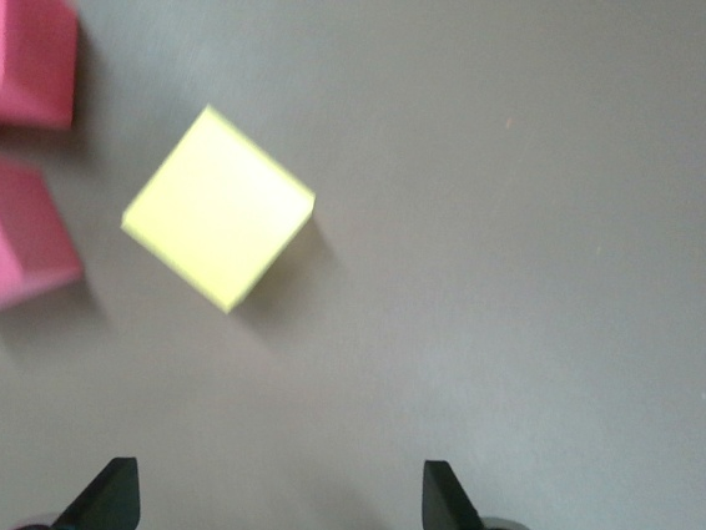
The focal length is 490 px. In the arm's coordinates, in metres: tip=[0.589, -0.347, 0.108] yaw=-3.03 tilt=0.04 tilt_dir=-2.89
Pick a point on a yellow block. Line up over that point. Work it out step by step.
Yellow block: pixel (220, 211)
Where the gripper would land: (286, 396)
Gap right in the image ≈ -0.024 m
Gap up in the image ≈ 0.098 m
Image right, in the arm's axes = (cos(yaw), sin(yaw)) = (cos(-3.03), sin(-3.03)) = (-0.994, -0.111)
Image up, in the arm's axes = (-sin(yaw), cos(yaw)) = (0.111, -0.994)
Move = gap right × image right + gap up × image up = -0.024 × (-0.994, -0.111) + 0.098 × (0.111, -0.994) = (0.035, -0.095) m
Goal = tip + move = (0.589, -0.347) + (0.035, -0.095) = (0.624, -0.442) m
Length of the move = √(0.035² + (-0.095)²) = 0.101 m
Lined up before the move (within 0.02 m)? 0.101 ≥ 0.02, so no
